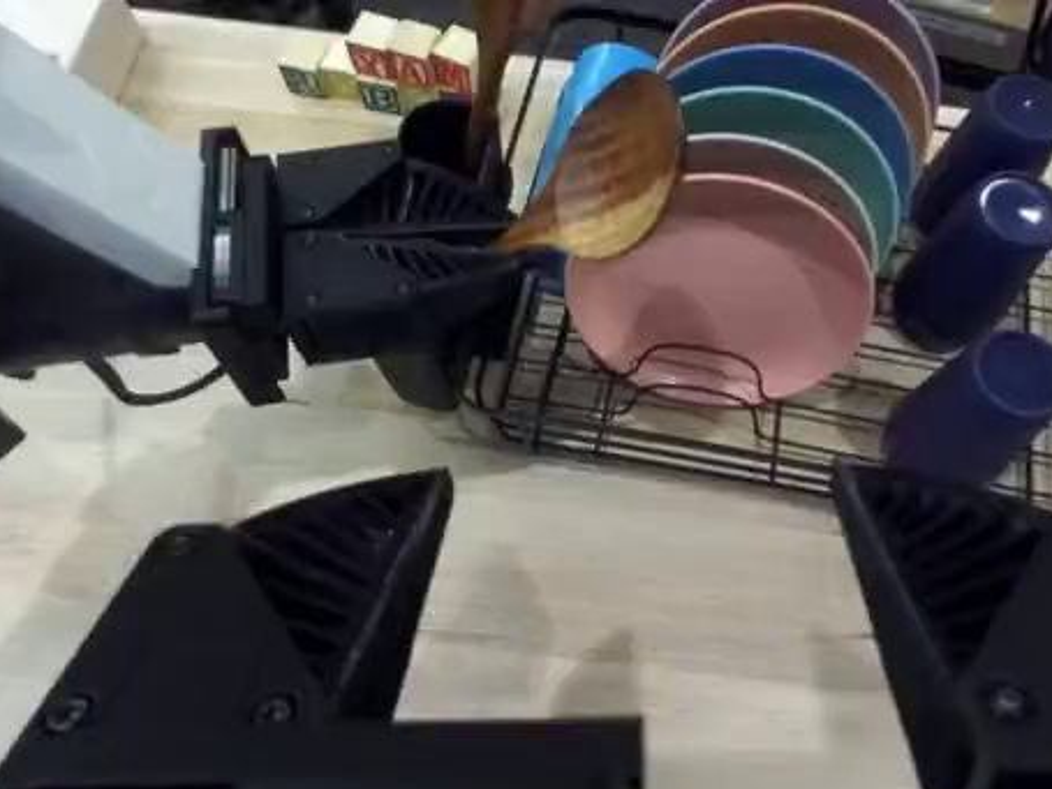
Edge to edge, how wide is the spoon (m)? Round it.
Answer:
0.07 m
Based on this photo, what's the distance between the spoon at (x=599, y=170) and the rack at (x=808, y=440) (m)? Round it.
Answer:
0.28 m
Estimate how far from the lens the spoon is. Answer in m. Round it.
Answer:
0.33 m
